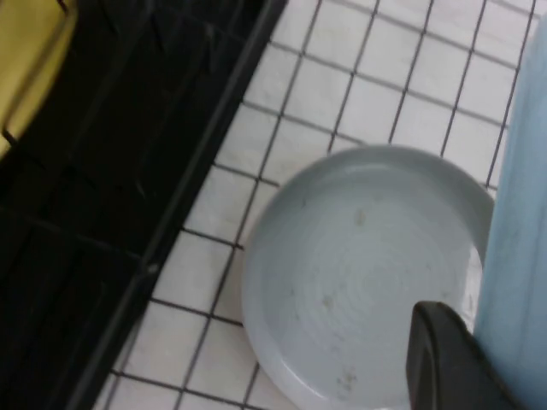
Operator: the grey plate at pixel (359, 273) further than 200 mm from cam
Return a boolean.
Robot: True
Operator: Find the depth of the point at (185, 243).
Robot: 327 mm
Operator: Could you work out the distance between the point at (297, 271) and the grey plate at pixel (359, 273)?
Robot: 42 mm
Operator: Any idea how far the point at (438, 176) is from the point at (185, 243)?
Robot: 172 mm
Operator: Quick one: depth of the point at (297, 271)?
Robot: 336 mm
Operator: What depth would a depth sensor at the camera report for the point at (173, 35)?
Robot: 339 mm
